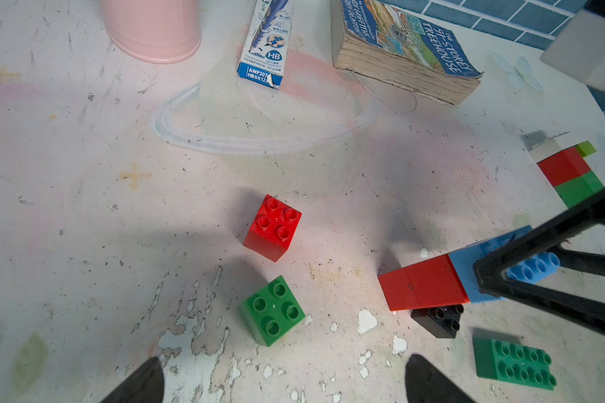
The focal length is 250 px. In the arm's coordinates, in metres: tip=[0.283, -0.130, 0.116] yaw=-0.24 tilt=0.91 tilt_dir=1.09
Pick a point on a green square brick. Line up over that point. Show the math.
Green square brick: pixel (271, 311)
Spot straight below the gripper: (242, 346)
Gap right in the image ~ 0.012 m
Gap up in the image ~ 0.021 m
Image right, in the arm's axes = (cos(yaw), sin(yaw)) = (cos(-0.24), sin(-0.24)) = (0.971, -0.238)
Image up, in the arm's axes = (-sin(yaw), cos(yaw)) = (0.238, 0.971)
Move = gap right * image right + gap up * image up = 0.012 * (0.971, -0.238) + 0.021 * (0.238, 0.971) = (0.017, 0.018) m
Target = tip + move = (0.283, -0.130) + (0.017, 0.018) = (0.300, -0.112) m
Distance to move = sqrt(0.017**2 + 0.018**2) = 0.025 m
Lined up before the move (within 0.02 m)? 0.025 >= 0.02, so no
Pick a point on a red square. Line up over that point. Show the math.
Red square: pixel (273, 227)
Spot straight below the gripper: (242, 346)
Gap right in the image ~ 0.013 m
Gap up in the image ~ 0.076 m
Image right, in the arm's axes = (cos(yaw), sin(yaw)) = (cos(-0.24), sin(-0.24)) = (0.971, -0.238)
Image up, in the arm's axes = (-sin(yaw), cos(yaw)) = (0.238, 0.971)
Move = gap right * image right + gap up * image up = 0.013 * (0.971, -0.238) + 0.076 * (0.238, 0.971) = (0.031, 0.071) m
Target = tip + move = (0.283, -0.130) + (0.031, 0.071) = (0.314, -0.059) m
Distance to move = sqrt(0.031**2 + 0.071**2) = 0.077 m
Lined up before the move (within 0.02 m)? 0.077 >= 0.02, so no
